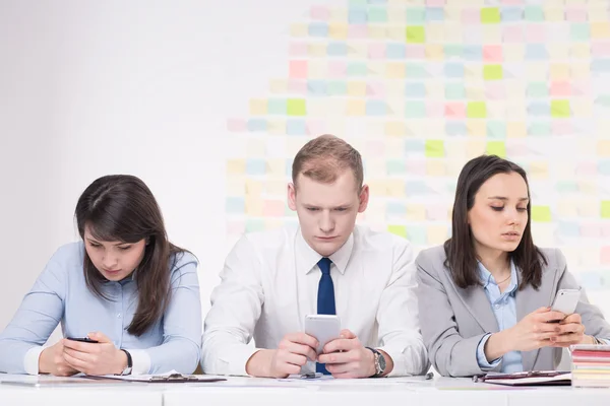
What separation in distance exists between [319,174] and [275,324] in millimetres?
578

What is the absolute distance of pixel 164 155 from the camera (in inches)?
159

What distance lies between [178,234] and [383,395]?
258 centimetres

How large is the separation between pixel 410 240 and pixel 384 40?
1.05 meters

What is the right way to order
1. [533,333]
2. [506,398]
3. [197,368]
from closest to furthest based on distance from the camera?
[506,398] → [533,333] → [197,368]

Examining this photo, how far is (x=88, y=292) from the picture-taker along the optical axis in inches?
103

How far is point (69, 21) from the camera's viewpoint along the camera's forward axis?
4109 mm

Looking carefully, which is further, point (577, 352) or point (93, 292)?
point (93, 292)

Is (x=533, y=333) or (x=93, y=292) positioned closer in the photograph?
(x=533, y=333)

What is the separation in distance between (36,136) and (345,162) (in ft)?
6.94

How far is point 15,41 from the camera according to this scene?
4.12 meters

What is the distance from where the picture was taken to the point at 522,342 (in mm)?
2191

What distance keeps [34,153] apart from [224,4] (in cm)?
125

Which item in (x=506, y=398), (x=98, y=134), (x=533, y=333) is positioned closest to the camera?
(x=506, y=398)

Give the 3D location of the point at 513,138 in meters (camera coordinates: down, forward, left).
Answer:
(-0.33, 4.06, -1.07)

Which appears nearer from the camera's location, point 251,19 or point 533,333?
point 533,333

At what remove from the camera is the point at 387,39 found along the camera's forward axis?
414cm

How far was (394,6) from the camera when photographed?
4.15m

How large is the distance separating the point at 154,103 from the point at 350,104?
1.01m

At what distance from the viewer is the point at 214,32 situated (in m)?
4.09

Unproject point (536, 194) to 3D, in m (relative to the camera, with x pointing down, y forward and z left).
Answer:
(-0.04, 4.04, -1.18)

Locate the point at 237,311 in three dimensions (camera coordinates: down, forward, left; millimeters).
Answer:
(353, 2584, 221)

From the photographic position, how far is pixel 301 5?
13.6 feet
